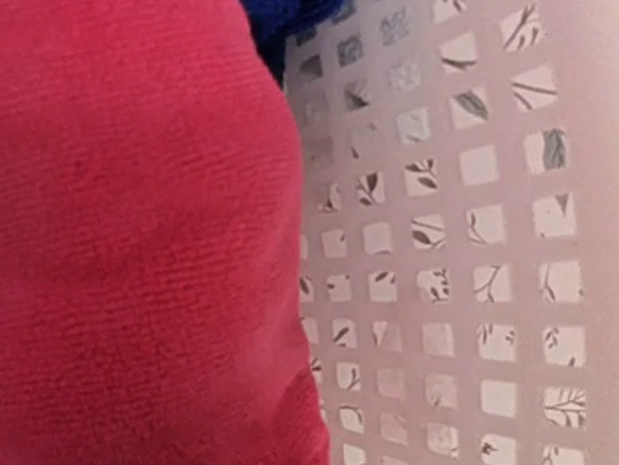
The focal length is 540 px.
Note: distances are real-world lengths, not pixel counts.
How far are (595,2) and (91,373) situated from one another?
0.901 ft

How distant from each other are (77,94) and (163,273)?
24 mm

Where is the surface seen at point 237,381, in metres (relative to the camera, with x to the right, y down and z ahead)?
(-0.009, 0.020, 0.070)

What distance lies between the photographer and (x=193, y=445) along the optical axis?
2.66 inches

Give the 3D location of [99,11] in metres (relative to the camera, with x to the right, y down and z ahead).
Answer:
(-0.026, -0.029, 0.062)

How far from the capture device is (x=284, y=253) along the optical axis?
0.077m

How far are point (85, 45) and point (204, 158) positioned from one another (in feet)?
0.069

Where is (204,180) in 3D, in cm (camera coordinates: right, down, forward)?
(-1.3, -0.6, 6.6)

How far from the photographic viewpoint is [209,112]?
0.067m

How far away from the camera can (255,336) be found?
7.2cm

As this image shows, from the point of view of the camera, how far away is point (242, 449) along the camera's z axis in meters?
0.071

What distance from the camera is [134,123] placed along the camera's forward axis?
62 mm

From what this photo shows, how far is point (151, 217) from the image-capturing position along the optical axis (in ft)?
0.209

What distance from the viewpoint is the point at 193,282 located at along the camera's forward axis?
0.216ft

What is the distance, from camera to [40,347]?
0.197 feet

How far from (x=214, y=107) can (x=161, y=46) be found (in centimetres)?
1.1
